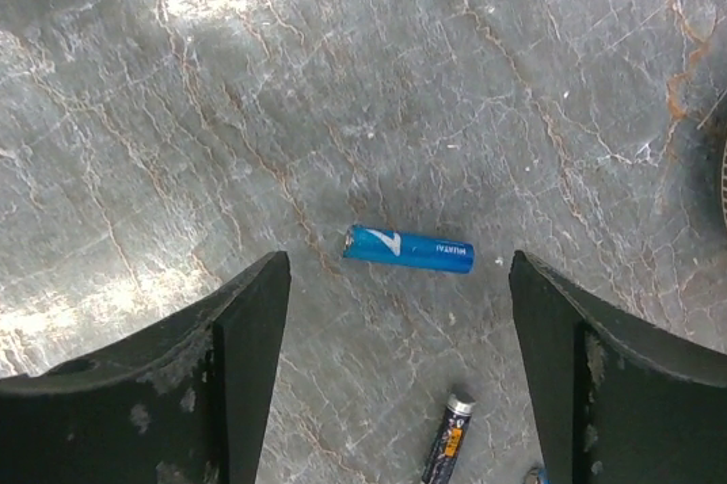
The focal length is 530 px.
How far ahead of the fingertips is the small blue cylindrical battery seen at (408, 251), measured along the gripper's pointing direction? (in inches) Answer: Estimated 0.5 in.
